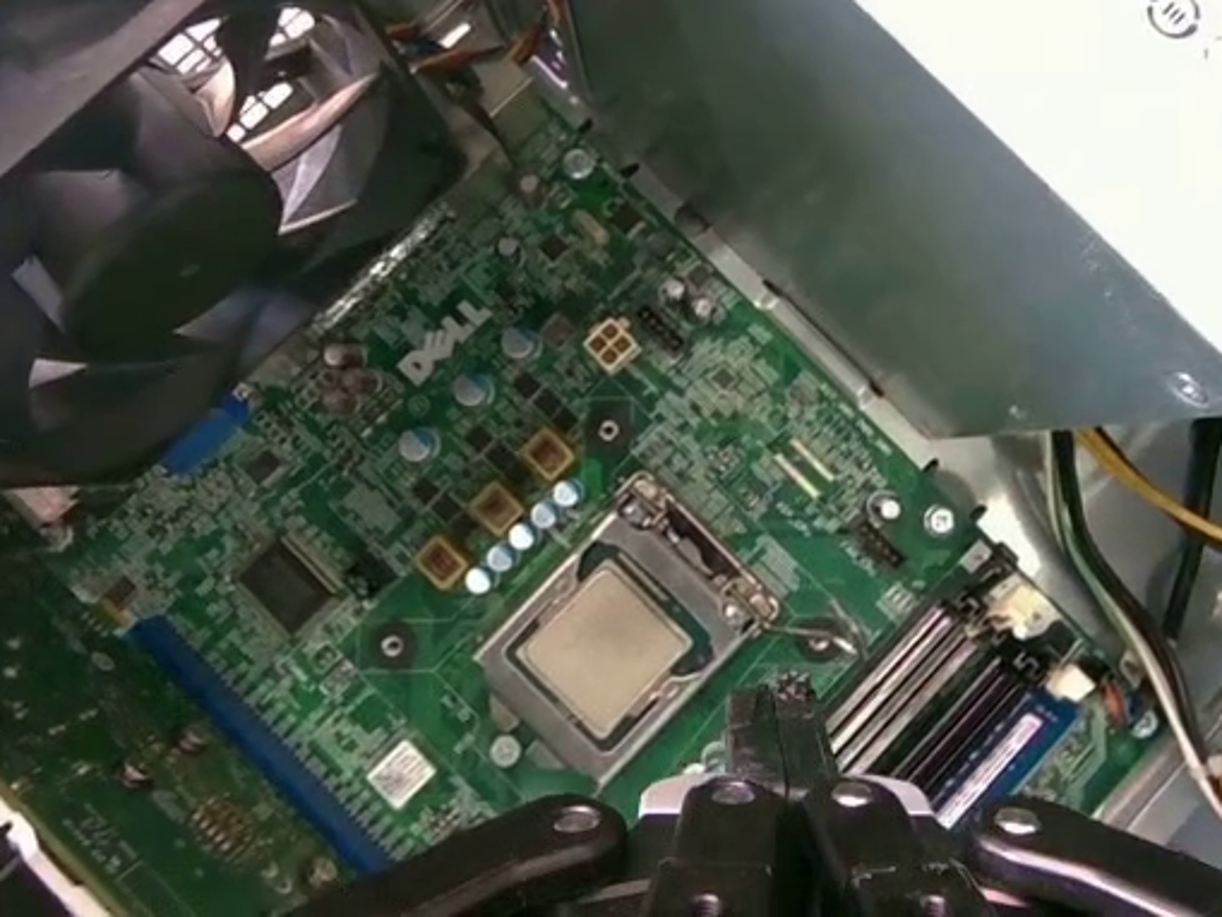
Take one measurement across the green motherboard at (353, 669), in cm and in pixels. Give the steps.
Real size ≈ 18.1 cm
Edges: (84, 875), (787, 337)
Apparent size = √((787 − 84)² + (875 − 337)²) = 885 px
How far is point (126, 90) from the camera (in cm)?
13.4
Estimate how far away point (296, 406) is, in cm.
24.1
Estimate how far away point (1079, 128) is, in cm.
11.1
